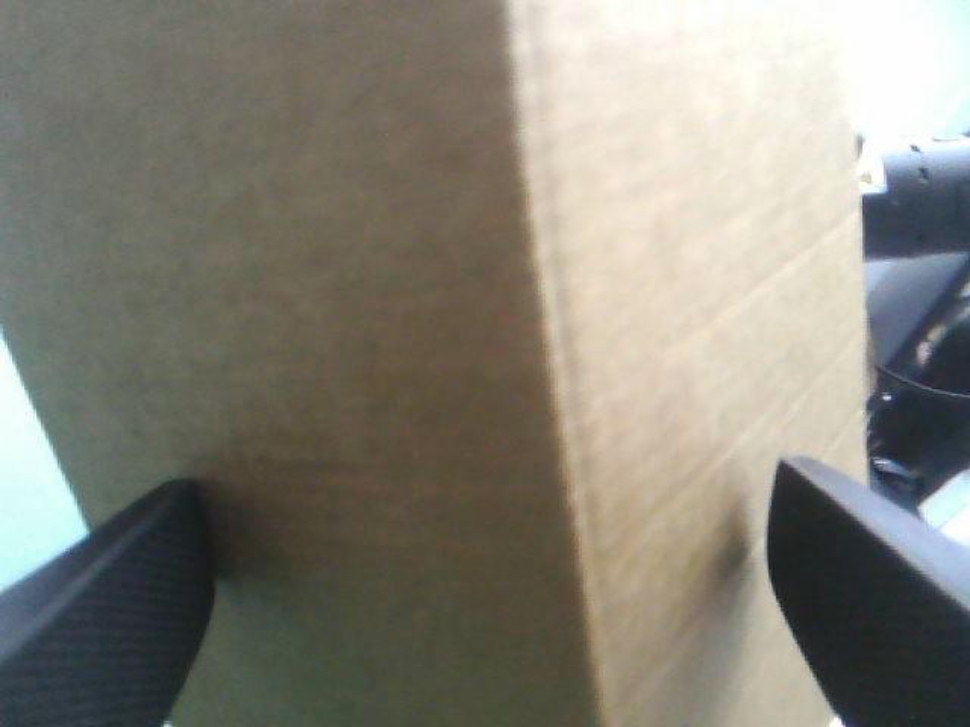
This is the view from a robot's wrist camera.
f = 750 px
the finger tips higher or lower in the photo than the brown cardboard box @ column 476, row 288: lower
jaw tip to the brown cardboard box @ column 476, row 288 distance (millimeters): 53
